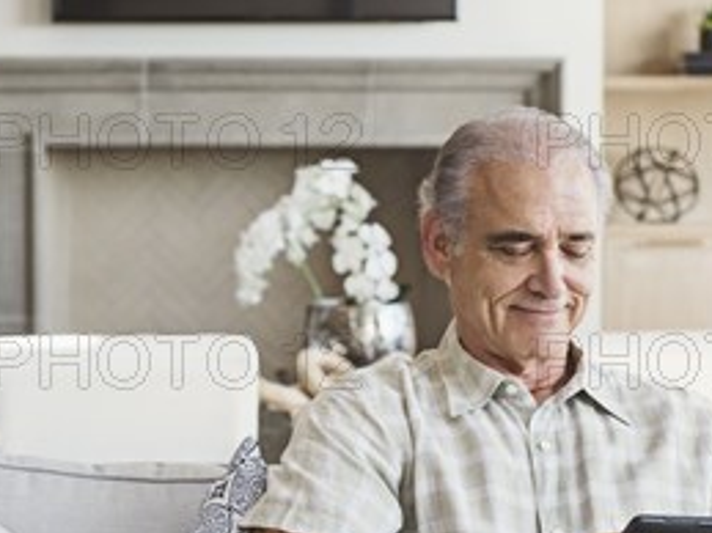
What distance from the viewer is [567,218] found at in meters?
2.83

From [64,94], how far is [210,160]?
546 millimetres

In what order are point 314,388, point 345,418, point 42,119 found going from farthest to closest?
1. point 42,119
2. point 314,388
3. point 345,418

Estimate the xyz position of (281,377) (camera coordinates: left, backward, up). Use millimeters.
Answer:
(168, -5926, -252)

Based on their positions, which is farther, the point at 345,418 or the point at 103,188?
the point at 103,188

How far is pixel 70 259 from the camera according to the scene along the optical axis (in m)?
8.16

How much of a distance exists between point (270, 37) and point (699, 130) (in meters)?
1.53

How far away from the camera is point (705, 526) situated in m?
2.48

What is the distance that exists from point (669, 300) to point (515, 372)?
5.31 meters

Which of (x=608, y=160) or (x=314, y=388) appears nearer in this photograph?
(x=314, y=388)

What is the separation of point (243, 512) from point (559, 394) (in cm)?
38

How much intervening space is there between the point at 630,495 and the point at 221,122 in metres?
5.18

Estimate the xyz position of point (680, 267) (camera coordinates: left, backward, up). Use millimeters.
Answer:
(-994, -8068, -4)

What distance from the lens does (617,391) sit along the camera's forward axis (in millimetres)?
2824

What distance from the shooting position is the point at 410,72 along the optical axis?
7.86 meters

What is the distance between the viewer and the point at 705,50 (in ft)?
27.1

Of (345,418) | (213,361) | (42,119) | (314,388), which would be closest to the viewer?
(345,418)

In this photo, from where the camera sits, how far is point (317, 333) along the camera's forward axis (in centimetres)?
532

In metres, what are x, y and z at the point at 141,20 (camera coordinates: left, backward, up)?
(0.64, -7.80, 0.74)

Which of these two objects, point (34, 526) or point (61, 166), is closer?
point (34, 526)

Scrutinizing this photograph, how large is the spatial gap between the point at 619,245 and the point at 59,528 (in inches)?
213

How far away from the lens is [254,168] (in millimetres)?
8121

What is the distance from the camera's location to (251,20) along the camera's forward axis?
7831 millimetres
